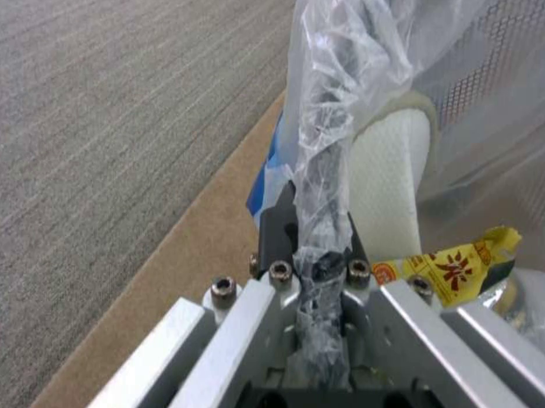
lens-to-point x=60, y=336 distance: 0.444m
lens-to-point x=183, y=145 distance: 0.695m
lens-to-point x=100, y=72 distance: 0.797m
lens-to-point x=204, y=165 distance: 0.669m
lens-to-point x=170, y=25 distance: 0.988m
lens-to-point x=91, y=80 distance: 0.773m
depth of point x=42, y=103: 0.700m
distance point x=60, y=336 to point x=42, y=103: 0.486m
